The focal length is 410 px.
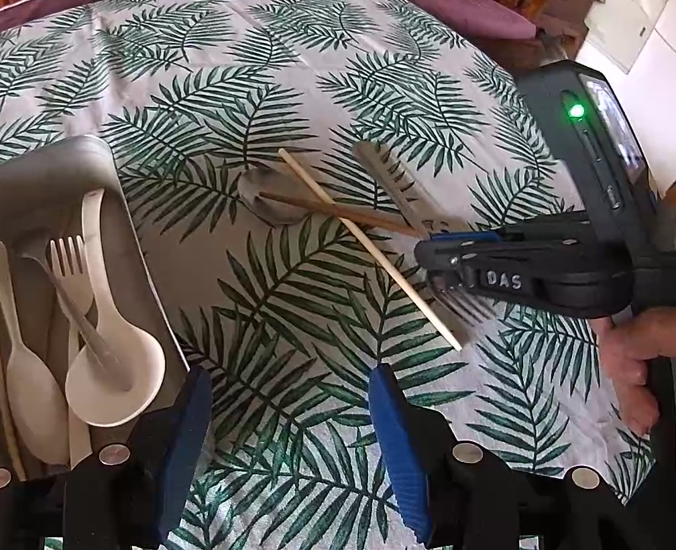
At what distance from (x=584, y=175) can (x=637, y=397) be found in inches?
4.61

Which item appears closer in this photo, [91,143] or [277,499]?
[277,499]

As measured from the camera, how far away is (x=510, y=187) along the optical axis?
0.346 m

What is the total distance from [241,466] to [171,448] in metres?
0.121

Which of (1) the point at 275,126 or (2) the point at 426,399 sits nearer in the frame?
(2) the point at 426,399

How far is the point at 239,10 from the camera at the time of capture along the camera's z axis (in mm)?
453

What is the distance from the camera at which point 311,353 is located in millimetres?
227

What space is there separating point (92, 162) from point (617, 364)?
0.317m

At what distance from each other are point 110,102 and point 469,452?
37.9cm

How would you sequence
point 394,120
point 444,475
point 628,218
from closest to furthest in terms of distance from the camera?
point 444,475 → point 628,218 → point 394,120

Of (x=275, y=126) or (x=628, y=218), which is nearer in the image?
(x=628, y=218)

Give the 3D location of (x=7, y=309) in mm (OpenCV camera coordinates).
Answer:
(-190, 21, 182)

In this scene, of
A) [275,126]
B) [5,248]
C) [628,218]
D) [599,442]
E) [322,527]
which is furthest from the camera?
[275,126]

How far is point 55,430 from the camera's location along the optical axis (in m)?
0.161

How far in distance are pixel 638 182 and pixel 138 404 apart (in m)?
0.235

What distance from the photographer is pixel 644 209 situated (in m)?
0.124

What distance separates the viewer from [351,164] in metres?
0.316

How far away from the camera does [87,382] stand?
174 mm

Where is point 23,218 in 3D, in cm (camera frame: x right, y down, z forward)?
(-21.3, -3.9, 22.0)

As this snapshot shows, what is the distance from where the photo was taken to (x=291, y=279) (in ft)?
0.818

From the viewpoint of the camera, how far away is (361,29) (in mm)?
471

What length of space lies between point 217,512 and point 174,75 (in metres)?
0.370

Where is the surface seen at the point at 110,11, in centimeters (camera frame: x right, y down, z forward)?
(-30.1, -36.5, 41.8)
